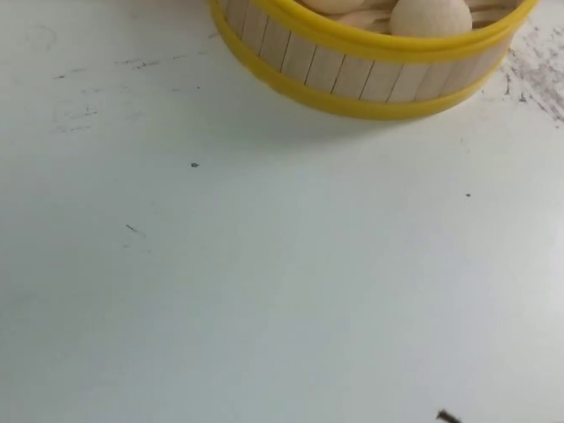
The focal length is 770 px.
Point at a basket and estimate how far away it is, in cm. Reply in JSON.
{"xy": [357, 72], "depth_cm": 48.0}
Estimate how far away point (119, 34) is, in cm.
53.1
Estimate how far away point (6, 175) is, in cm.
47.1
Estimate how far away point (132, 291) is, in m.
0.44
